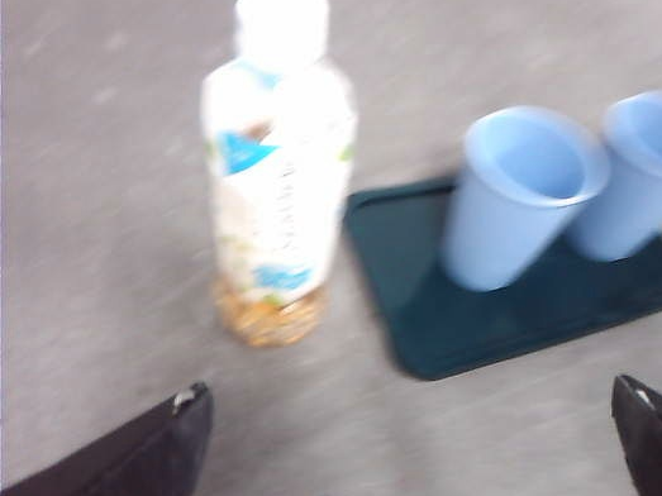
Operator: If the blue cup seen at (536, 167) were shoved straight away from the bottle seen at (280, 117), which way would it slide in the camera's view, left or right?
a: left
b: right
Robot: b
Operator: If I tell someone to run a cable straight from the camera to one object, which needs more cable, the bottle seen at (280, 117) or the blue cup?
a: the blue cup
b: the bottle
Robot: a
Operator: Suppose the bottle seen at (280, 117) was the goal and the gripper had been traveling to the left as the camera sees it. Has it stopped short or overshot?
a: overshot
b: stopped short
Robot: b
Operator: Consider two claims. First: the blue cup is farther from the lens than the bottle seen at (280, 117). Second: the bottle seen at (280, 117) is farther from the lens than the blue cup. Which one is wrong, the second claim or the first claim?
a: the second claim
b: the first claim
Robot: a
